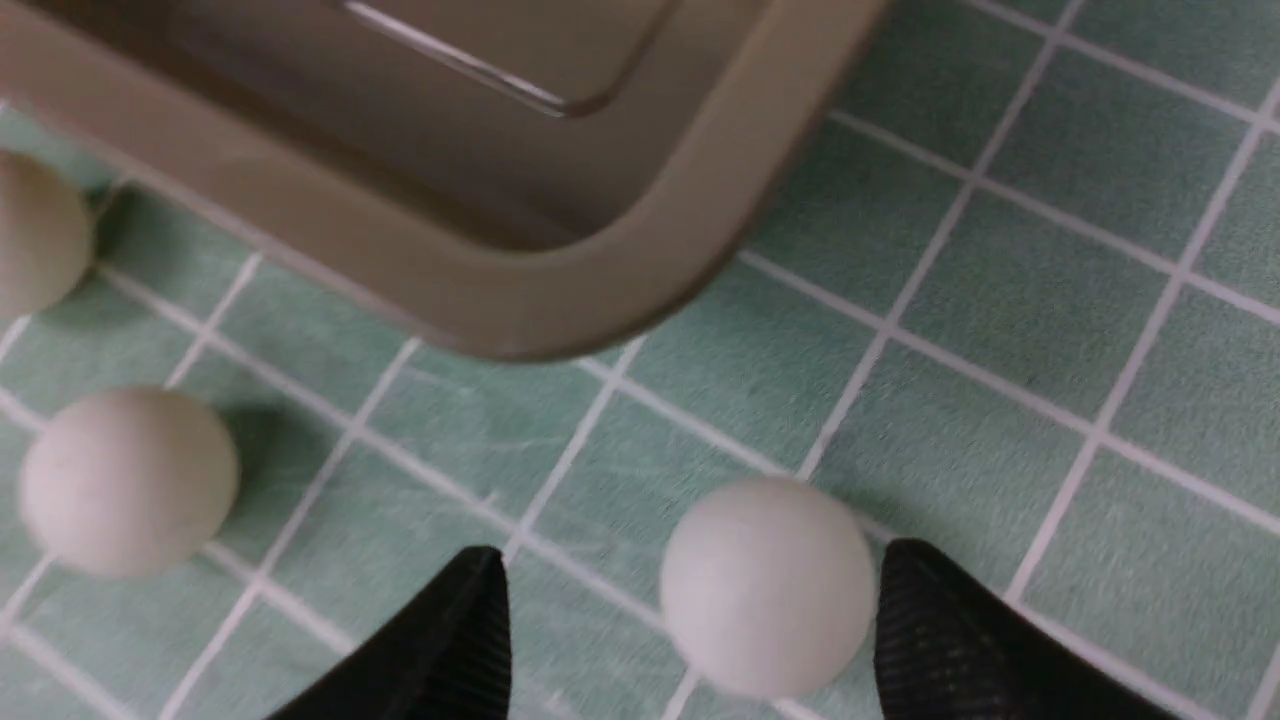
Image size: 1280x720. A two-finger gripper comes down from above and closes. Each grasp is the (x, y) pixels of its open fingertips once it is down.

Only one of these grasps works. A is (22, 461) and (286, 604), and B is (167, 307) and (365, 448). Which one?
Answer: A

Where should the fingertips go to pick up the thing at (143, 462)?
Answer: [[126, 627], [216, 357]]

